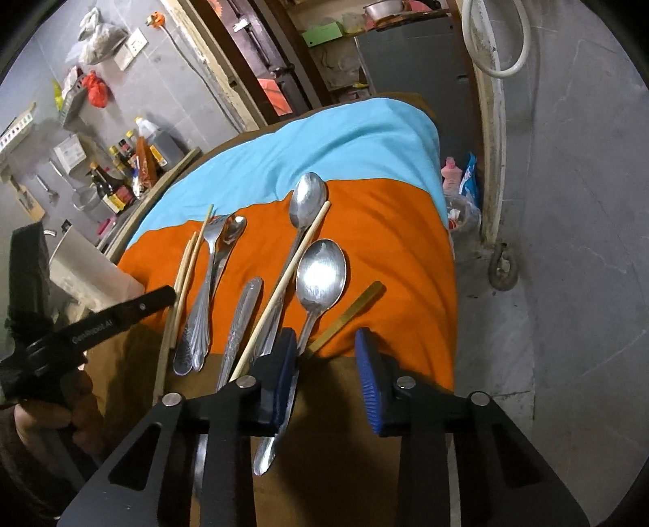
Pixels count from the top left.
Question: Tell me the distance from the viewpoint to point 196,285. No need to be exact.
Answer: 21cm.

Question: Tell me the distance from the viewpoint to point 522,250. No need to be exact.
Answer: 70cm.

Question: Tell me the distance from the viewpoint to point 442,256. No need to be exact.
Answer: 17cm.

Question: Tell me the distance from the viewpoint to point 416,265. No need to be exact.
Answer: 15cm.

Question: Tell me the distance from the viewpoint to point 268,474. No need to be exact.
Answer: 9cm.

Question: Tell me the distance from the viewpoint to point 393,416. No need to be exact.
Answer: 6cm.

